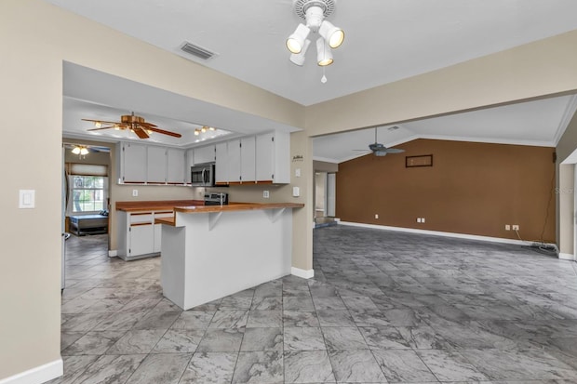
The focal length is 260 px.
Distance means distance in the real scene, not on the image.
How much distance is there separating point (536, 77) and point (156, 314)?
3978 millimetres

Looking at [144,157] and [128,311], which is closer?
[128,311]

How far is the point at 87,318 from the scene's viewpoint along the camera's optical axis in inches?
99.3

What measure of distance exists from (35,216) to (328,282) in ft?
10.1

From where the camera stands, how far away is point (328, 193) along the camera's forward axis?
33.9ft

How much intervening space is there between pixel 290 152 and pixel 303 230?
119 centimetres

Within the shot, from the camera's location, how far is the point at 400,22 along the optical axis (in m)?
1.84

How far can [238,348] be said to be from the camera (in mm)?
2057

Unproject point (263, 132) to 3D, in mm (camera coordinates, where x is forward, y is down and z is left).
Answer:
(3858, -893, 368)

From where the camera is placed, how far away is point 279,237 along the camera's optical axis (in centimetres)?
374

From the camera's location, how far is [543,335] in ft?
7.45

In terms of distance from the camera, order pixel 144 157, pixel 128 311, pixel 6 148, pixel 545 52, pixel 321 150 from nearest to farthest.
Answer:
pixel 6 148 → pixel 545 52 → pixel 128 311 → pixel 144 157 → pixel 321 150

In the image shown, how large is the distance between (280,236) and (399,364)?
7.14ft

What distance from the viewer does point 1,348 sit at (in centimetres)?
154

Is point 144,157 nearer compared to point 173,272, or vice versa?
point 173,272

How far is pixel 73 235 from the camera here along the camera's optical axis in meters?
7.10

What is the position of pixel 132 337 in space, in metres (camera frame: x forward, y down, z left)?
(2.20, 1.23, 1.32)

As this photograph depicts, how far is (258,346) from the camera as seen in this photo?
2.08m

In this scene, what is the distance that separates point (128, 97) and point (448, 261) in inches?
216

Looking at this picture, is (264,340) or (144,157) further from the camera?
(144,157)

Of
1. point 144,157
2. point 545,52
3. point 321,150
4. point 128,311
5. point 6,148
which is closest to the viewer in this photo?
point 6,148

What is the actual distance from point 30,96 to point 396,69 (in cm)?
291

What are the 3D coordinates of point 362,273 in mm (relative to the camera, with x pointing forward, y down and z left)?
(3969, 1264, -1144)
